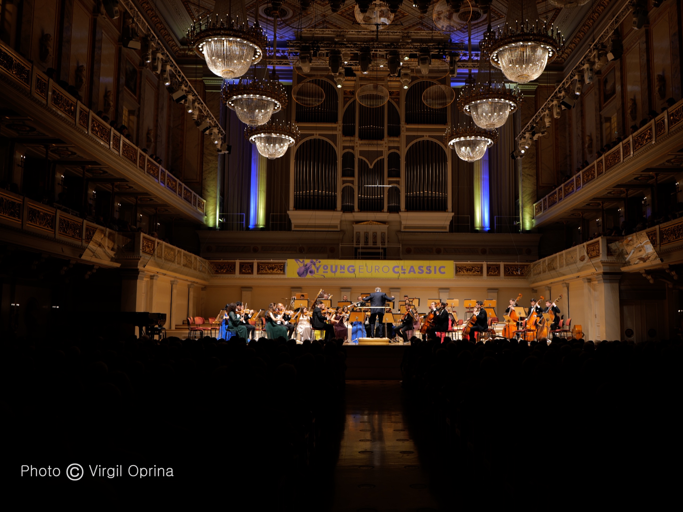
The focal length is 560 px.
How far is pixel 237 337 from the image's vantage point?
9.94 m

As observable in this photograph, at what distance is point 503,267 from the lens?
22018 mm

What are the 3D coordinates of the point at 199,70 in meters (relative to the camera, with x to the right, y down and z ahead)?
(-5.99, -7.87, 24.31)

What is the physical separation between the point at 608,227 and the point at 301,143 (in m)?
13.0

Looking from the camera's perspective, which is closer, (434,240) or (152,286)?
(152,286)

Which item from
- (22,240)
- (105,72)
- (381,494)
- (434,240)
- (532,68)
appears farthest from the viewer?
(434,240)

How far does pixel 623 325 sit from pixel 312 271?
1094 centimetres

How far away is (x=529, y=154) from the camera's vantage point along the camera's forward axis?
79.7 ft

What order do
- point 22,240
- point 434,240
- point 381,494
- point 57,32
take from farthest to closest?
point 434,240, point 57,32, point 22,240, point 381,494

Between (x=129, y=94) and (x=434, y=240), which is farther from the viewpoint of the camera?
(x=434, y=240)

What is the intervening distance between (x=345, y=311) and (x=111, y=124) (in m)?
8.43

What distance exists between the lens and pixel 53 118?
498 inches

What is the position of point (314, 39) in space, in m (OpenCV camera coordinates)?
(-0.91, -7.36, 19.13)

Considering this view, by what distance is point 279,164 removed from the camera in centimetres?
2481

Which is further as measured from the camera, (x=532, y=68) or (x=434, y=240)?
(x=434, y=240)

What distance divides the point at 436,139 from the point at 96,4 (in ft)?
44.9

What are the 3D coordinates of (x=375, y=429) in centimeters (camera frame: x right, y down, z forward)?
(37, 189, 608)

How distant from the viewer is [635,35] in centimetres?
1735

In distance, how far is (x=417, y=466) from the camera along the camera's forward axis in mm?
4467

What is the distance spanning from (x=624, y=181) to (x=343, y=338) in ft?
32.7

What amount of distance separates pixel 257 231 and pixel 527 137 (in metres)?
11.6

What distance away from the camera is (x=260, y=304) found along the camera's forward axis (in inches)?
893

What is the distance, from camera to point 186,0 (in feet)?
68.8
